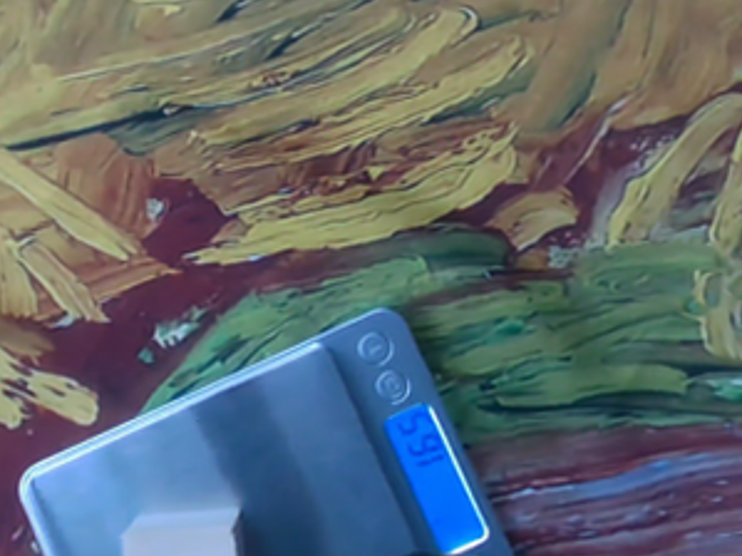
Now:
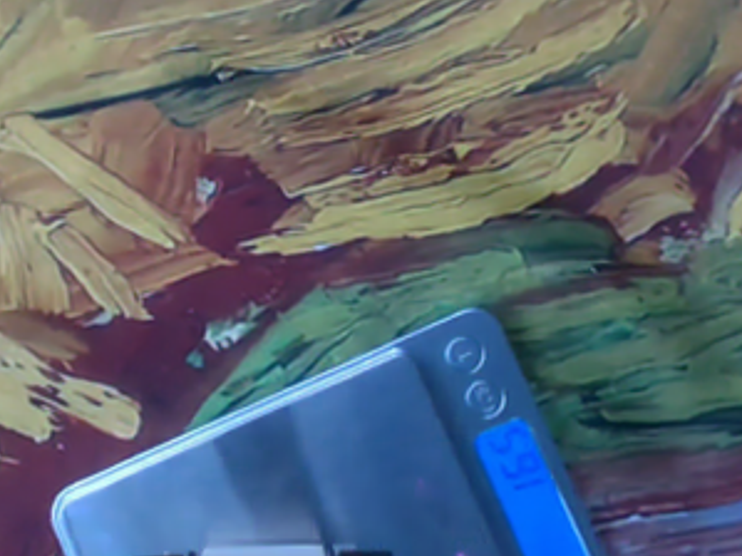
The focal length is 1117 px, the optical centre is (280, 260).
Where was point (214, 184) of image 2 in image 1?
[162, 204]
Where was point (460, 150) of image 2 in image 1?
[374, 172]
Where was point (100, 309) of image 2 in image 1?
[64, 312]
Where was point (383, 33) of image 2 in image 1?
[307, 73]
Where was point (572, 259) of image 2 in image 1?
[469, 265]
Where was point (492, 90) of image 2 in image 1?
[401, 121]
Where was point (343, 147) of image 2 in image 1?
[272, 171]
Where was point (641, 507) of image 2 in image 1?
[533, 481]
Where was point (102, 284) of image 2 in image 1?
[66, 291]
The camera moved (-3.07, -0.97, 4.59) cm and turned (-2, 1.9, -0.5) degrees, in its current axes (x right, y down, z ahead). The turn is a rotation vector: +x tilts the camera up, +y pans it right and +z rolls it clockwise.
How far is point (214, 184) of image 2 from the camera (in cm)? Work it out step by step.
In image 1: (162, 204)
Lens distortion: small
With the camera's turn undone = (162, 204) rotated by (2, -1.9, 0.5) degrees = (125, 163)
Shift in x = 125 − 214 = -89 px
Pixels from centre = 125 − 280 = -155 px
Depth = (focal length × move right − pixels from centre × move ahead) / shift = (1117 × (-3.07) − (-155) × 4.59) / (-89) = (-3429.19 − (-711.45)) / (-89) = -2717.74 / (-89) = 30.5 cm
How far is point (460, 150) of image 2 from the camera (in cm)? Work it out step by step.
In image 1: (374, 172)
Lens distortion: small
With the camera's turn undone = (374, 172) rotated by (2, -1.9, 0.5) degrees = (338, 134)
Shift in x = 338 − 460 = -122 px
Pixels from centre = 338 − 280 = 58 px
Depth = (focal length × move right − pixels from centre × move ahead) / shift = (1117 × (-3.07) − 58 × 4.59) / (-122) = (-3429.19 − 266.22) / (-122) = -3695.41 / (-122) = 30.3 cm
